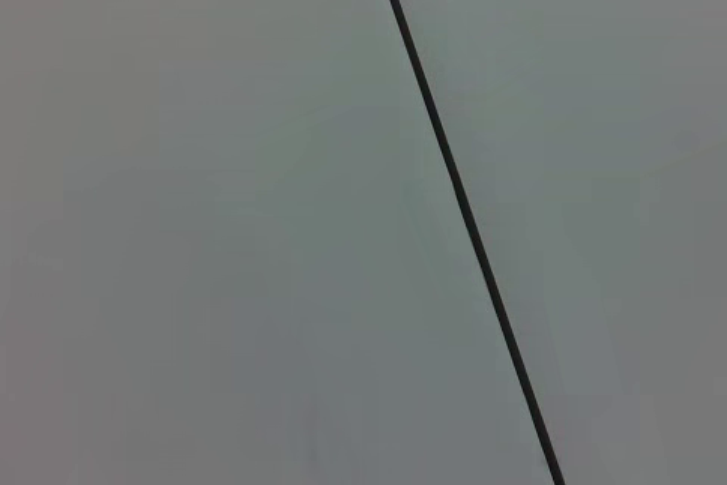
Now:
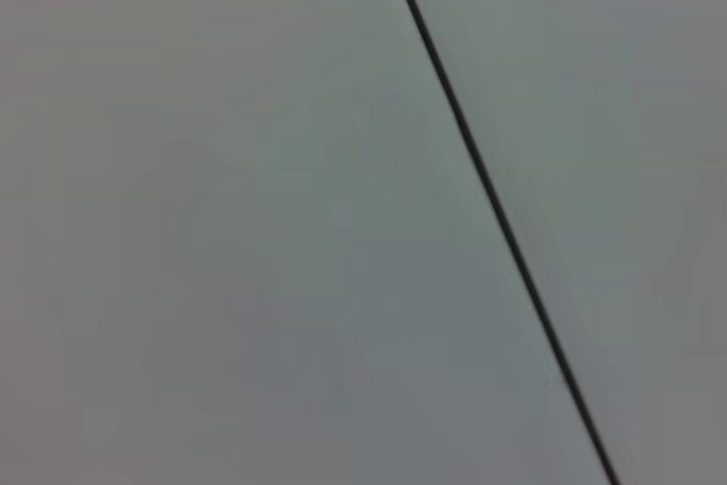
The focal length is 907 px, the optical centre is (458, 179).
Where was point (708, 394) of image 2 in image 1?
[694, 480]
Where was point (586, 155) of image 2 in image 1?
[583, 228]
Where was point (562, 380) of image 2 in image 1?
[547, 456]
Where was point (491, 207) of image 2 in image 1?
[486, 276]
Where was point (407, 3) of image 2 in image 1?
[413, 66]
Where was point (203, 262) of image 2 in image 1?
[193, 314]
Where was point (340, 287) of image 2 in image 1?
[328, 348]
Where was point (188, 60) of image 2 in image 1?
[192, 111]
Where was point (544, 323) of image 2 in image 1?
[532, 397]
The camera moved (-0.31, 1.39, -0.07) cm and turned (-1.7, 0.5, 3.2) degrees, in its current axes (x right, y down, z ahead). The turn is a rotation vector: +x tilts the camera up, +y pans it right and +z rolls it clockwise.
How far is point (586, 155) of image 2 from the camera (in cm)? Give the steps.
In image 1: (583, 228)
Lens distortion: small
With the camera's turn undone = (583, 228) rotated by (1.7, -0.5, -3.2) degrees = (577, 194)
Parallax in y = 194 - 155 = 39 px
Pixels from centre = 194 - 179 = 15 px
Depth = (focal length * move down - pixels from centre * move ahead) / parallax = (907 * 1.39 - 15 * (-0.07)) / 39 = (1260.73 - (-1.05)) / 39 = 1261.78 / 39 = 32.4 cm
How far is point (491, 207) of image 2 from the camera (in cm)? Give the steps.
In image 1: (486, 276)
Lens distortion: small
With the camera's turn undone = (486, 276) rotated by (1.7, -0.5, -3.2) degrees = (483, 247)
Parallax in y = 247 - 207 = 40 px
Pixels from centre = 247 - 179 = 68 px
Depth = (focal length * move down - pixels from centre * move ahead) / parallax = (907 * 1.39 - 68 * (-0.07)) / 40 = (1260.73 - (-4.76)) / 40 = 1265.49 / 40 = 31.6 cm
